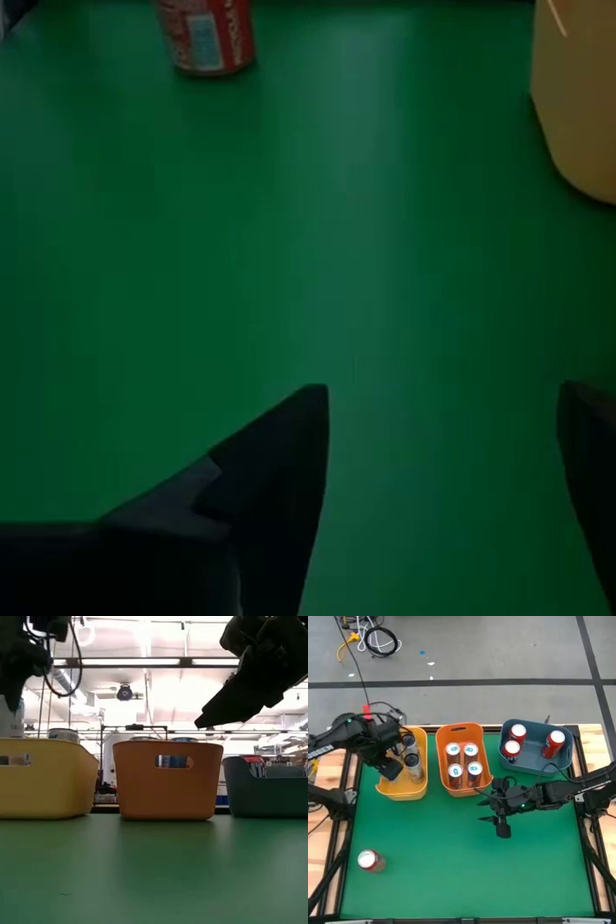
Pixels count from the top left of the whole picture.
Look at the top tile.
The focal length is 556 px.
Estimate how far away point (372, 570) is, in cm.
20.7
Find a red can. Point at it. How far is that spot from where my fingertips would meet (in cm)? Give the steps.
Where the fingertips would meet: at (433, 404), depth ≈ 10.9 cm
Red can: at (206, 35), depth ≈ 38.1 cm
Ahead = object depth - fingertip depth = 38.1 - 10.9 = 27.2 cm
Right of the fingertips ≈ -13.1 cm
Down from the fingertips ≈ -20.9 cm
Total distance = √(ahead² + right² + down²) = √(27.2² + (-13.1)² + (-20.9)²) = 36.7 cm
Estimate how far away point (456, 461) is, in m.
0.233
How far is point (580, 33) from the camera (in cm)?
27.4
